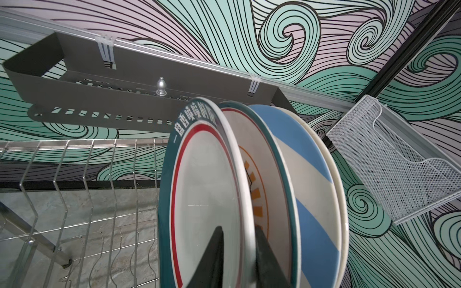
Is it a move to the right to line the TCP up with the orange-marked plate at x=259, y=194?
Yes.
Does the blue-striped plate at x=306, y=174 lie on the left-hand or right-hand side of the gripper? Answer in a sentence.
Relative to my fingers, the blue-striped plate at x=306, y=174 is on my right.
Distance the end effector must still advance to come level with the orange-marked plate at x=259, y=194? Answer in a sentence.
To be level with the orange-marked plate at x=259, y=194, the gripper must still advance 2 cm.
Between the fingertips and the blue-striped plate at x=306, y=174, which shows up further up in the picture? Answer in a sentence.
In the picture, the blue-striped plate at x=306, y=174 appears further up.
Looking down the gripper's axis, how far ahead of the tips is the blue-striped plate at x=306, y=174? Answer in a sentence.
Along the gripper's pointing direction, the blue-striped plate at x=306, y=174 lies ahead of the fingertips by 4 cm.
